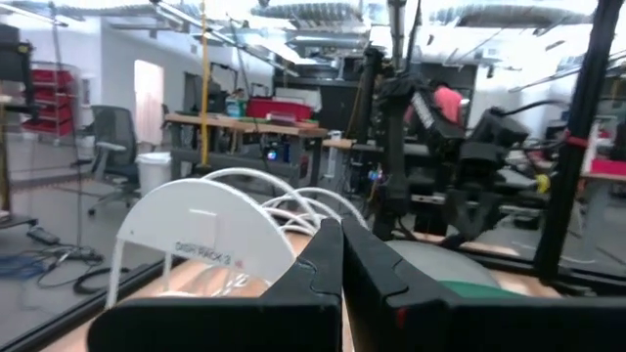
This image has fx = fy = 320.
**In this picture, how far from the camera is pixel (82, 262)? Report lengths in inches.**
84.2 inches

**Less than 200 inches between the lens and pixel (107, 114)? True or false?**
true

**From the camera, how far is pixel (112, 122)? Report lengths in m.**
3.146 meters

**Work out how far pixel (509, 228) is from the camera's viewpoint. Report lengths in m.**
0.485 meters

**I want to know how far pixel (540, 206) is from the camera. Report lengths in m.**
0.436 meters

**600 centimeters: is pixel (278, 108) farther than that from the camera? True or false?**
false

